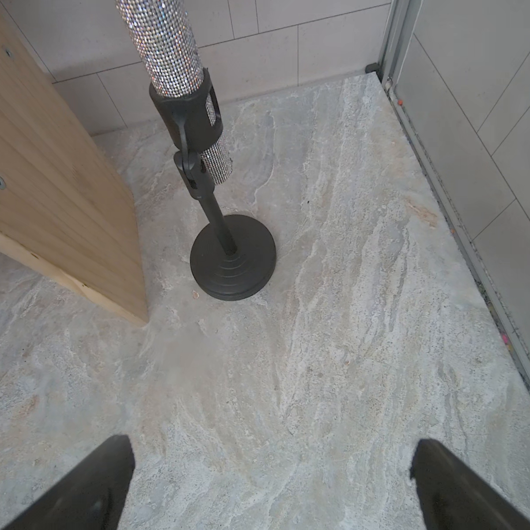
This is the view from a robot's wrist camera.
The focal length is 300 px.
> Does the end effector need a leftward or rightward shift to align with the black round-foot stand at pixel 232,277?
I'm going with left.
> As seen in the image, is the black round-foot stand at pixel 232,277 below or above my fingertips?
The black round-foot stand at pixel 232,277 appears above the fingertips in the image.
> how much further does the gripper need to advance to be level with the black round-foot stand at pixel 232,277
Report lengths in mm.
Approx. 269mm.
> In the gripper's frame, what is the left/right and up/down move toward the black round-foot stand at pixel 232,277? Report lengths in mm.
You'd move 52mm left and 74mm down.
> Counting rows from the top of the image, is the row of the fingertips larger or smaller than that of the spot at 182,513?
The row number is smaller for the fingertips.
